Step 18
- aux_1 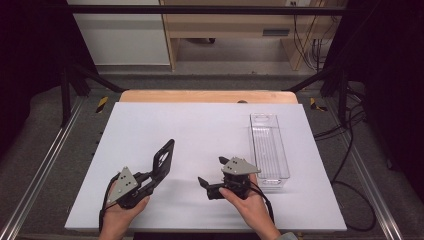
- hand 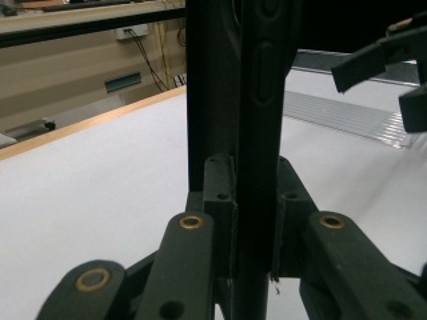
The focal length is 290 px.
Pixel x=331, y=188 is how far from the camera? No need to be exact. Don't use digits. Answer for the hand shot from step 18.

twenty-seven centimetres

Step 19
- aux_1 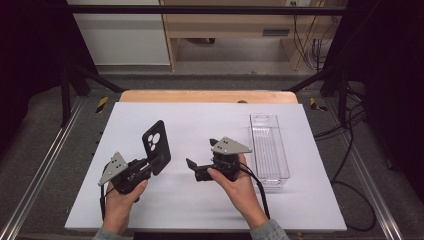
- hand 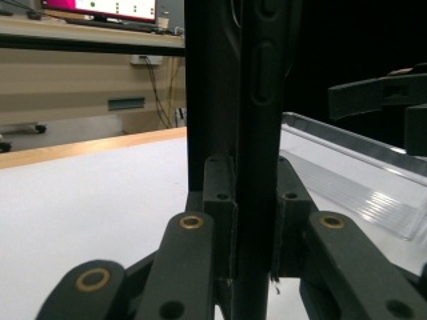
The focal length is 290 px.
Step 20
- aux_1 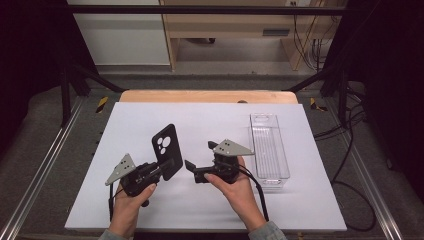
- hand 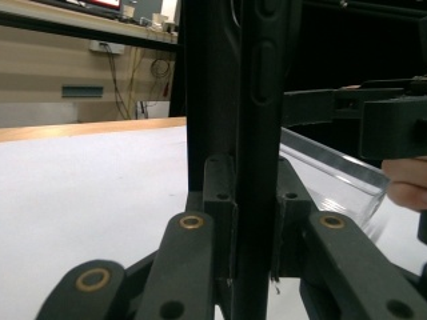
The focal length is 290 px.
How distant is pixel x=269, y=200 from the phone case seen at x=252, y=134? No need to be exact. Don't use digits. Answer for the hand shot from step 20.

two centimetres

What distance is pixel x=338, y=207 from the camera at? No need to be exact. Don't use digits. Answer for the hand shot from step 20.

thirty-four centimetres

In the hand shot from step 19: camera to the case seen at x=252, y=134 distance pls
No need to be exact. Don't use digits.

seven centimetres

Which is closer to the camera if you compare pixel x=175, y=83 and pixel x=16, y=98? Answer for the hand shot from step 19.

pixel x=16, y=98

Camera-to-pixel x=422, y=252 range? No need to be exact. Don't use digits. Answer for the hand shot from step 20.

thirty-six centimetres

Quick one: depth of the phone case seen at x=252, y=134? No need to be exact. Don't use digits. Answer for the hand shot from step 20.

seven centimetres

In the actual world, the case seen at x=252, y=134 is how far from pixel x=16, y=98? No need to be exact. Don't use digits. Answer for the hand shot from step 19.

one hundred forty-seven centimetres

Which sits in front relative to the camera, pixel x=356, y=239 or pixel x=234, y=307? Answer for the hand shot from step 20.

pixel x=356, y=239

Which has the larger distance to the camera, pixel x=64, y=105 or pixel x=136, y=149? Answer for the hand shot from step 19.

pixel x=64, y=105

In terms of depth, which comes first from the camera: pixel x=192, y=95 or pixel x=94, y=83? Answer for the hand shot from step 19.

pixel x=192, y=95

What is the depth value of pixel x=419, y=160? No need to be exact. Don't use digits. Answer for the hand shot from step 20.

eighteen centimetres

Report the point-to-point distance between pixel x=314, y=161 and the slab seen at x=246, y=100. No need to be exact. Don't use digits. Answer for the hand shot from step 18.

twenty-six centimetres

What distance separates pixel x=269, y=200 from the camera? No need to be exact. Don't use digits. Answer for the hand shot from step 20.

eight centimetres

